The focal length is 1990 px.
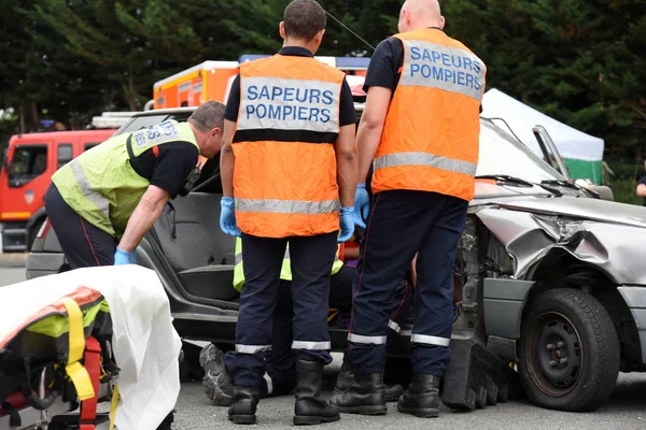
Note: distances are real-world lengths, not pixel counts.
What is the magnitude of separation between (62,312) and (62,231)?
4238mm

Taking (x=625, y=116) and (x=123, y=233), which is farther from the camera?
(x=625, y=116)

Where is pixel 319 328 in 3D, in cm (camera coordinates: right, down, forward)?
(-2, 51, 897)

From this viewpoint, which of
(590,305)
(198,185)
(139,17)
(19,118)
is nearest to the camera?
(590,305)

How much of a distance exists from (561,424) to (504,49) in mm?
26311

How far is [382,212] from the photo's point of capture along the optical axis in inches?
369

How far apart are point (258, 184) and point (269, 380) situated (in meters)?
1.54

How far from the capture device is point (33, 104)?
4793cm

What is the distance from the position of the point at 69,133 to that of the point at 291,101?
923 inches

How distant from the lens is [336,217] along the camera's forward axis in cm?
911

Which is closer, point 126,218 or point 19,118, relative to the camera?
point 126,218

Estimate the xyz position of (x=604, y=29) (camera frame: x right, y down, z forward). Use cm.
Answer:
(463, -306, 3269)

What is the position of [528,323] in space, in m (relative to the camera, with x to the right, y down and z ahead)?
(0.99, 0.52, 9.58)

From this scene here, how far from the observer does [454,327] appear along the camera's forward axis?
31.5ft

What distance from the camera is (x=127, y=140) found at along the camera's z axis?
10.2 m

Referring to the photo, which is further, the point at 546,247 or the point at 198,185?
the point at 198,185

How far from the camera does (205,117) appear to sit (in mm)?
10084

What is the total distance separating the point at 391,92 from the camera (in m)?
9.29

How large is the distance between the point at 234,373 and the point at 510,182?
7.19ft

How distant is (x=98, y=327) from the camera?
633 cm

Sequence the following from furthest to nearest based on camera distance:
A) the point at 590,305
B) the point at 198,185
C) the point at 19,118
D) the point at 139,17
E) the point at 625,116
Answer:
the point at 19,118
the point at 139,17
the point at 625,116
the point at 198,185
the point at 590,305

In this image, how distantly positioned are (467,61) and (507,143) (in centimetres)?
170

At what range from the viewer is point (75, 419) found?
21.7ft
